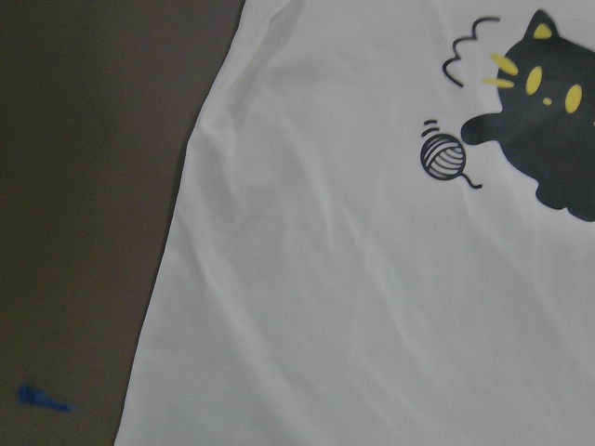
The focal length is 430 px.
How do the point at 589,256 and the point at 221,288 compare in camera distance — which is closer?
the point at 221,288

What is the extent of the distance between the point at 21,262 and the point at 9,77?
107mm

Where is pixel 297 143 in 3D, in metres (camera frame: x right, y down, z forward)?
(0.000, -0.050, 0.265)

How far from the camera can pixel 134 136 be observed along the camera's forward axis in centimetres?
25.5

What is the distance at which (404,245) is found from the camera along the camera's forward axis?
274 mm

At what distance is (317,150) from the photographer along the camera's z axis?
10.51 inches

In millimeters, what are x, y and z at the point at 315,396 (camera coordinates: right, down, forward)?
(11, 107, 270)

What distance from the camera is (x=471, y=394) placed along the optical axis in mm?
279

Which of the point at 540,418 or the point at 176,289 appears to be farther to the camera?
the point at 540,418

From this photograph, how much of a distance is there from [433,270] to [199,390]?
16.4cm

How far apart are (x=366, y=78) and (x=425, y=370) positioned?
18.8 centimetres

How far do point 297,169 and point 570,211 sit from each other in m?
0.183

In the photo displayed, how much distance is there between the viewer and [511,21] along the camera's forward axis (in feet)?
0.908

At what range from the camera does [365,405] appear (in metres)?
0.272

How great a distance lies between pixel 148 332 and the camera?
0.850 feet

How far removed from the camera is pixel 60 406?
25.4 cm

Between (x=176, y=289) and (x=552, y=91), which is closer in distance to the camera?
(x=176, y=289)

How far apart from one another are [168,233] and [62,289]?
0.069m

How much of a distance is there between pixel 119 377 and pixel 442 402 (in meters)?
0.201

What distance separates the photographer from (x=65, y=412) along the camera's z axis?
0.835 feet

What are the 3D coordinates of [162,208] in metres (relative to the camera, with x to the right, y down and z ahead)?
(-0.081, -0.010, 0.258)
